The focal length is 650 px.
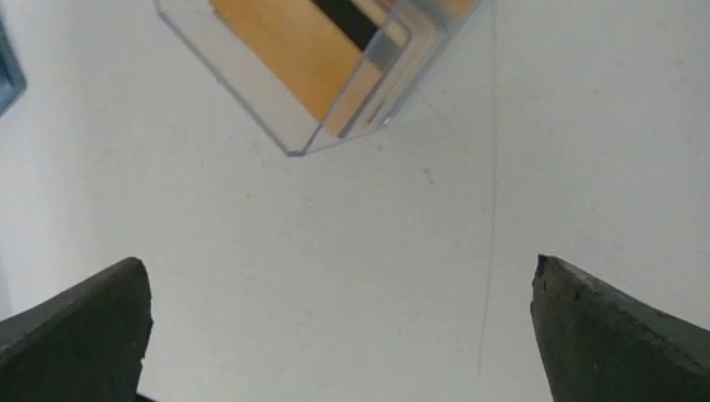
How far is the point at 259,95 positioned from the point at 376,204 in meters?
0.076

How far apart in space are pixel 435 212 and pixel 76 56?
255 millimetres

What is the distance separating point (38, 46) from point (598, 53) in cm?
35.2

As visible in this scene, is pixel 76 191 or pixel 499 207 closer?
pixel 499 207

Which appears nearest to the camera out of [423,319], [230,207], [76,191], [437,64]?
[437,64]

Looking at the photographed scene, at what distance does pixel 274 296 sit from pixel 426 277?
3.82 inches

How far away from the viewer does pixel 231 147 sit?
1.127 ft

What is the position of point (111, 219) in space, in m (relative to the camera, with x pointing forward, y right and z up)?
(0.418, -0.159, -0.012)

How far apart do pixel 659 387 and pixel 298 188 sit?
246 millimetres

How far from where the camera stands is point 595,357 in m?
0.113

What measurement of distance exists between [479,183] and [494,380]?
8.9 cm

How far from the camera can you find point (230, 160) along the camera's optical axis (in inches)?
13.60

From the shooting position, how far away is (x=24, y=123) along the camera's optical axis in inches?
17.67

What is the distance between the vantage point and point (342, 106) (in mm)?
246

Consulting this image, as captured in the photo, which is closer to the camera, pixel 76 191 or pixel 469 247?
pixel 469 247

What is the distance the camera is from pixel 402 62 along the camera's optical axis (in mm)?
246

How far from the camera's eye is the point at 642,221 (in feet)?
0.782

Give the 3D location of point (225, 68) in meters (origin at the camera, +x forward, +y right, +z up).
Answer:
(0.320, -0.064, 0.066)

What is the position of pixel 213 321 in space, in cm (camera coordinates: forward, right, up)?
(38.5, -8.4, -7.1)

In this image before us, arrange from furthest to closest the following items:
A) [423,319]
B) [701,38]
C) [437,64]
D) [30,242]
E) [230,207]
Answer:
[30,242], [230,207], [423,319], [437,64], [701,38]

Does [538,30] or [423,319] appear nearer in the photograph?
[538,30]

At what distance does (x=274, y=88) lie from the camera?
0.970ft

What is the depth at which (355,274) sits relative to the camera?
0.318 meters
